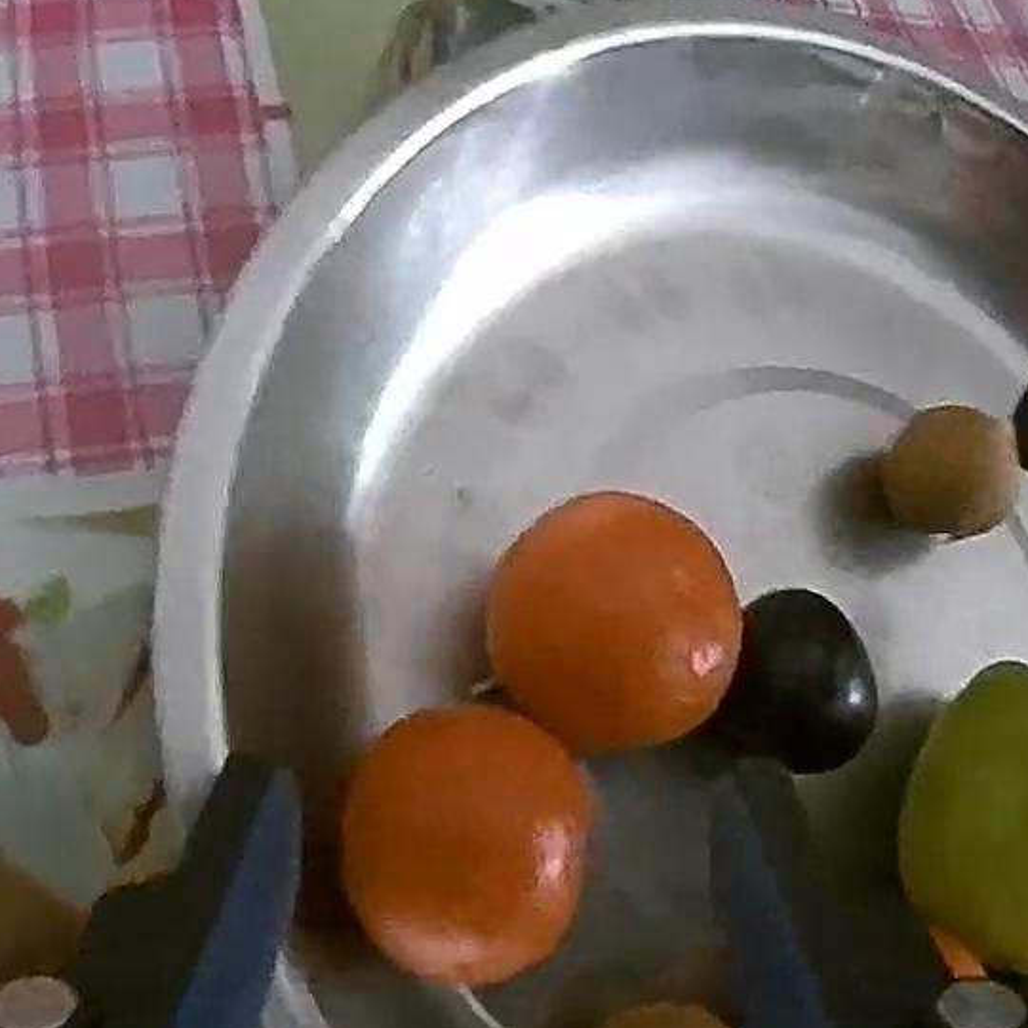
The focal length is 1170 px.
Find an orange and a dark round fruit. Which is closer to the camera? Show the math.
Orange: at (467, 806), depth: about 13.5 cm
Dark round fruit: at (806, 678), depth: about 16.6 cm
Depths: 13.5 < 16.6
Closer to the camera: orange
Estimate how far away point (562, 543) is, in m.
0.158
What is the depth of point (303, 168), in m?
0.193
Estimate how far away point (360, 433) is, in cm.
17.3
